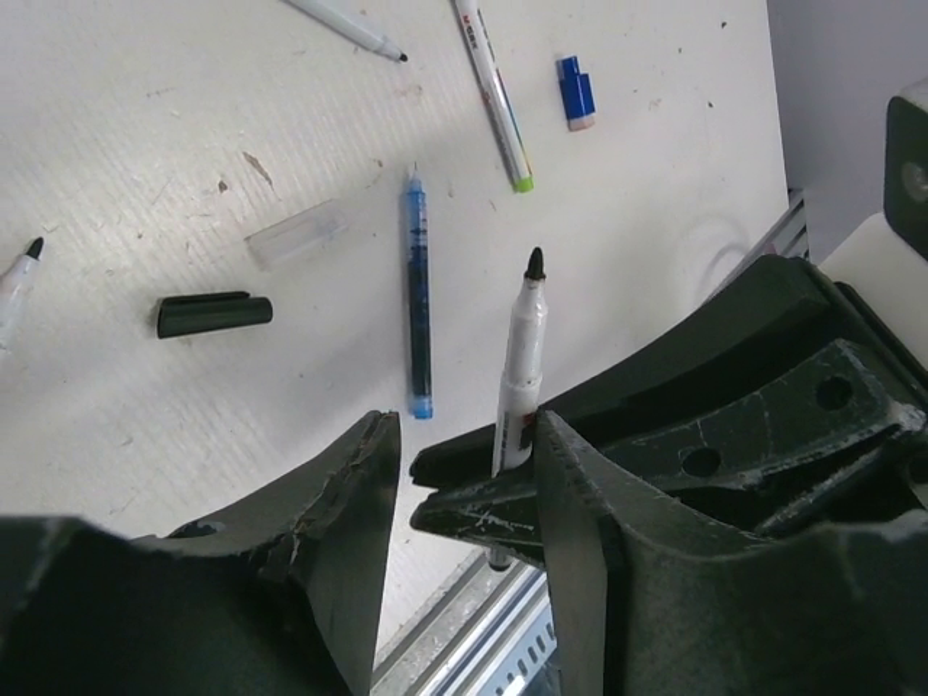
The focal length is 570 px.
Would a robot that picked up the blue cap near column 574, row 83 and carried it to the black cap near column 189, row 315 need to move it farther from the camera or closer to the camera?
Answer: closer
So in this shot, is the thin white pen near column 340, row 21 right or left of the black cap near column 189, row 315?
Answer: right
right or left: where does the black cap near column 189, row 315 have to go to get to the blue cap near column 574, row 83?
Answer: right
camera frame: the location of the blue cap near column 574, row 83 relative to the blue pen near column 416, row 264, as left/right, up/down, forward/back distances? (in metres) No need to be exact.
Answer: 0.09 to the right, 0.11 up, 0.05 forward
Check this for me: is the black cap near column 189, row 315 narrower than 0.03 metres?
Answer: yes
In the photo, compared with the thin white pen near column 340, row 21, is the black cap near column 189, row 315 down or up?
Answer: down
